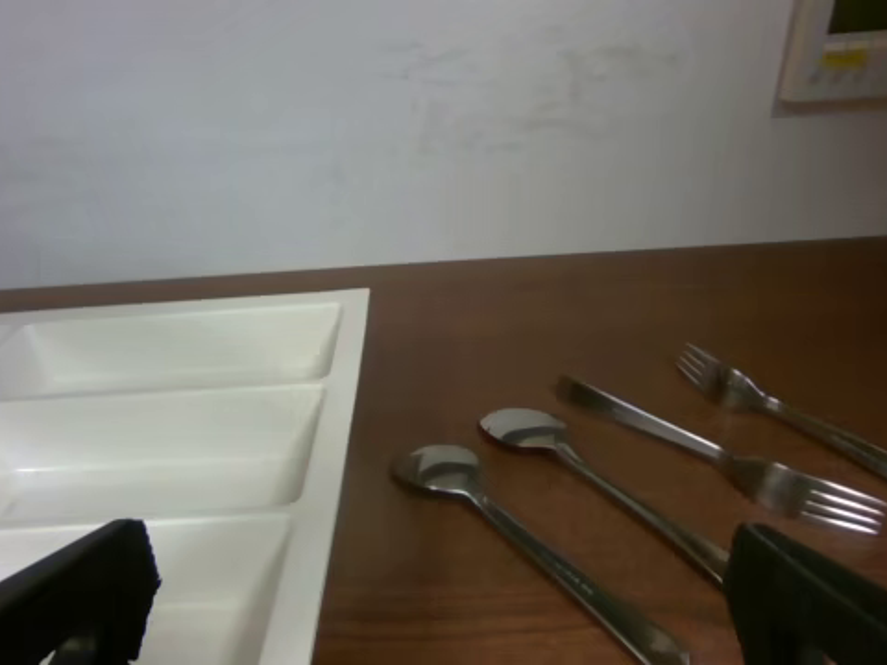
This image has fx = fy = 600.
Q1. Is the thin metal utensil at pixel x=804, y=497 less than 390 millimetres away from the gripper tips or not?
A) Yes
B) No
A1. A) Yes

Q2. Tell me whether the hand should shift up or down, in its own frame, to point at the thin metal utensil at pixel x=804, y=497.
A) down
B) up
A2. A) down

